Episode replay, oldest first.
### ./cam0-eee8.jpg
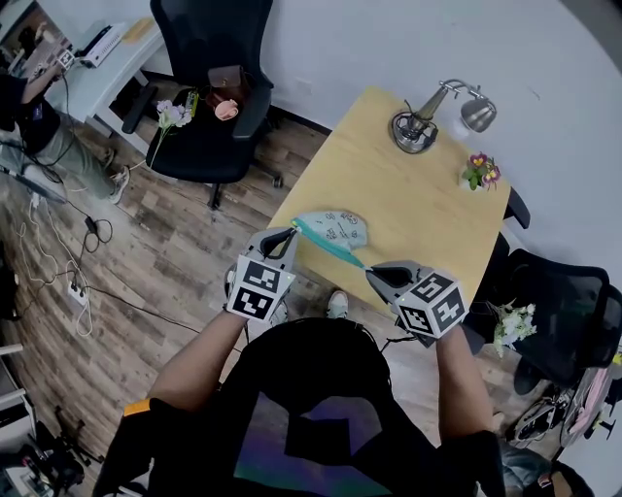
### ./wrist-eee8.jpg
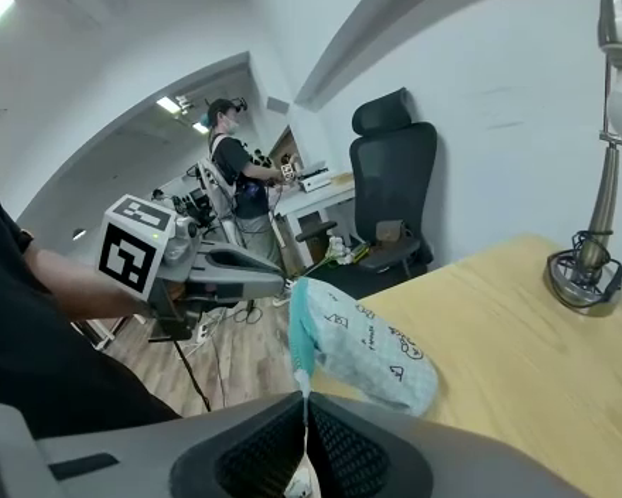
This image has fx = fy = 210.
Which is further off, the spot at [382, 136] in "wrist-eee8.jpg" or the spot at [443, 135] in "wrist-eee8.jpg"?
the spot at [382, 136] in "wrist-eee8.jpg"
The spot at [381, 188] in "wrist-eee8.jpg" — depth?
101.5 cm
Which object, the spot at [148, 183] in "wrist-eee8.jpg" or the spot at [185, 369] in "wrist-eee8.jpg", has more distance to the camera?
the spot at [148, 183] in "wrist-eee8.jpg"
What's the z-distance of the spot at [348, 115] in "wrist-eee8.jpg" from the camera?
133.9 cm
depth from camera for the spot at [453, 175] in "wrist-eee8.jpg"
75.9 cm
